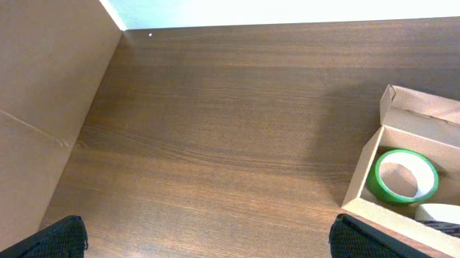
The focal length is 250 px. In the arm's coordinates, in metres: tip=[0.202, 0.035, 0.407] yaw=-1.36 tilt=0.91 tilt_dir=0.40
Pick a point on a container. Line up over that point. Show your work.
Container: at (363, 178)
Going straight down, the gripper lands at: (262, 251)
Offset right in the image ≈ 0.170 m
Offset up in the image ≈ 0.106 m
Image right, in the arm's axes = (cos(yaw), sin(yaw)) = (cos(-1.36), sin(-1.36)) = (0.209, -0.978)
Image up, in the arm's axes = (-sin(yaw), cos(yaw)) = (0.978, 0.209)
Move = offset right × image right + offset up × image up = 0.170 × (0.209, -0.978) + 0.106 × (0.978, 0.209) = (0.139, -0.144) m
New position = tip + move = (0.202, 0.035) + (0.139, -0.144) = (0.341, -0.109) m
Length of the move = √(0.139² + (-0.144)²) = 0.200 m
Already lined up (within 0.02 m)? 0.200 ≥ 0.02, so no
